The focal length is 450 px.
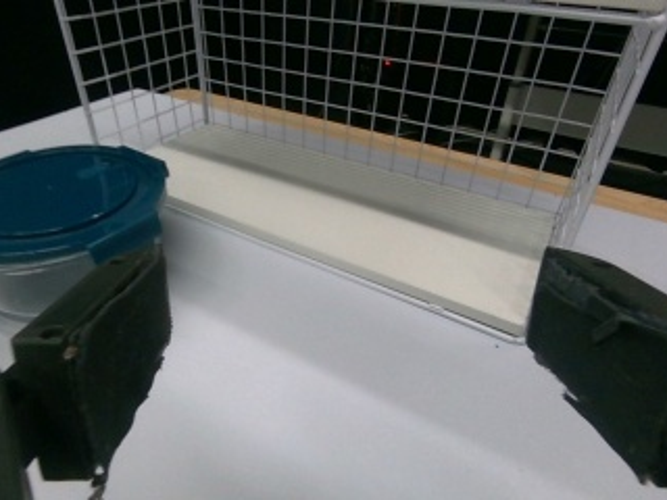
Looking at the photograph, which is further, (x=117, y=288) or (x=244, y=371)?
(x=244, y=371)

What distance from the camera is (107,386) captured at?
7.1cm

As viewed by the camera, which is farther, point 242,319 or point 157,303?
point 242,319

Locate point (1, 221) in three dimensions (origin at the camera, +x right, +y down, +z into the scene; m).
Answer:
(-0.197, -0.017, 0.254)

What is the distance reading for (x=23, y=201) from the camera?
0.27 meters

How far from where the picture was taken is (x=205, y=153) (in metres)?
0.47

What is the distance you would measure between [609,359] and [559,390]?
228mm

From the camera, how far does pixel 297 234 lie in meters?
0.36

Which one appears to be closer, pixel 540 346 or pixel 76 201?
pixel 540 346

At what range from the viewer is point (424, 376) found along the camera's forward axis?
0.27 meters

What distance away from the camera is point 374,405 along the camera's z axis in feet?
0.83

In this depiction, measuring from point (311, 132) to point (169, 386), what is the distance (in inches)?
15.36

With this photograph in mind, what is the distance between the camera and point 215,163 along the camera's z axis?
451 mm

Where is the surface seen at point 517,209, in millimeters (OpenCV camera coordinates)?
(161, -36, 408)

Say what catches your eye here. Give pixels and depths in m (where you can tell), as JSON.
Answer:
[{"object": "dark teal clip-on lid", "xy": [34, 223], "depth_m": 0.254}, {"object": "white wire rack", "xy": [403, 94]}]

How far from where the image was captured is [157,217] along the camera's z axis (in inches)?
10.86

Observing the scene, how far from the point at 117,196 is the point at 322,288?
0.15 m

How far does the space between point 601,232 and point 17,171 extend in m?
0.48
